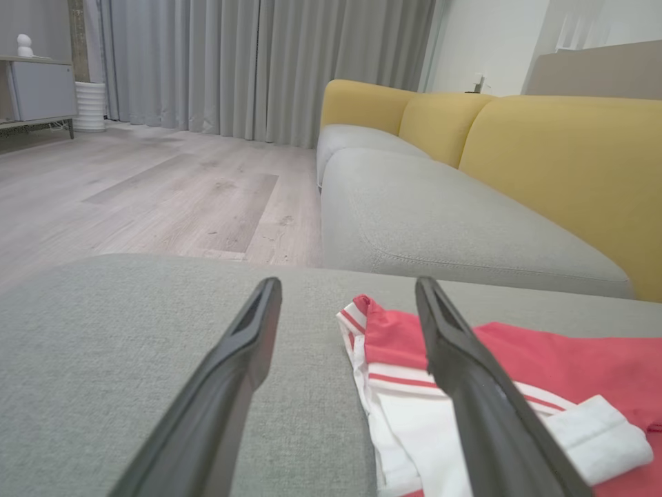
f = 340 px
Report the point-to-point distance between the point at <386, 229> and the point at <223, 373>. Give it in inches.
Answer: 21.9 inches
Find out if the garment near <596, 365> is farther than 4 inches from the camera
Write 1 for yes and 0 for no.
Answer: 1
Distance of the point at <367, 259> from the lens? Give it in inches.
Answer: 22.2 inches
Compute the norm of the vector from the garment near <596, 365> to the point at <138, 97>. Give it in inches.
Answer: 155.5 inches
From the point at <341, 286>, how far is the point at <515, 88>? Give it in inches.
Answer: 72.5 inches
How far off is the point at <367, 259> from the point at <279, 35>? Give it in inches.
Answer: 129.1 inches
